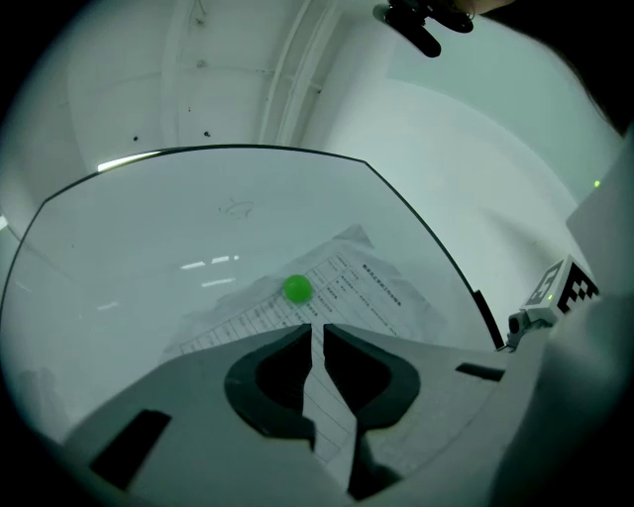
<question>For pixel 325,248 and pixel 429,219, whose distance to the camera is larger?</question>
<answer>My answer is pixel 429,219.</answer>
<question>Pixel 335,265: more than 3 inches from the lens or not? (yes/no)</question>
<answer>Yes</answer>
<question>What's the distance from my viewpoint to pixel 437,246?</question>
<answer>Estimated at 13 inches.</answer>
<question>Not the pixel distance, the real one: how far is pixel 325,248 from pixel 386,320?</question>
<answer>It comes to 5 inches.</answer>
<question>does pixel 225,260 sit closer to the lens than pixel 210,308 does
(yes/no)</question>
<answer>No</answer>
